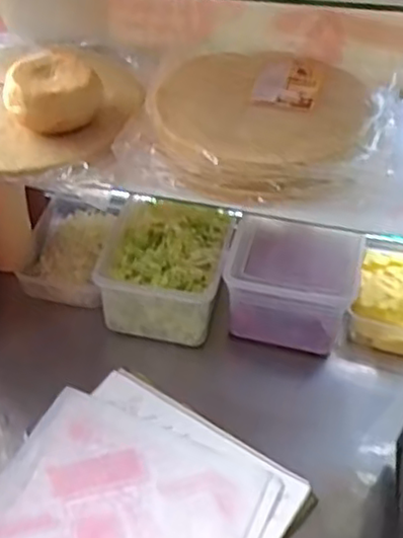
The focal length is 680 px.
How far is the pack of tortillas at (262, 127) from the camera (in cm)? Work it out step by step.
Opposite edges: (139, 120), (387, 120)
Physical size ≈ 25.7 cm
Size in pixels = 387 − 139 = 248 px
Depth = focal length × physical size / size in pixels = 680 × 25.7 / 248 = 70.5 cm
